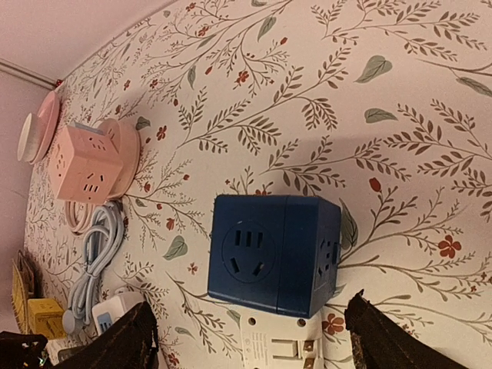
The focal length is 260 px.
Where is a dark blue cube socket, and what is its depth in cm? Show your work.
Position in the image: (273, 254)
Edge pixels: (270, 312), (279, 195)
Apparent size = √((279 − 270)² + (312 − 195)²) = 117 px
Physical size ≈ 5.7 cm
Depth = focal length × physical size / apparent size = 260 × 5.7 / 117 = 12.7 cm
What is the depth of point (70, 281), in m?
0.345
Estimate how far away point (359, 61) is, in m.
0.174
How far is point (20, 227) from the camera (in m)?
0.580
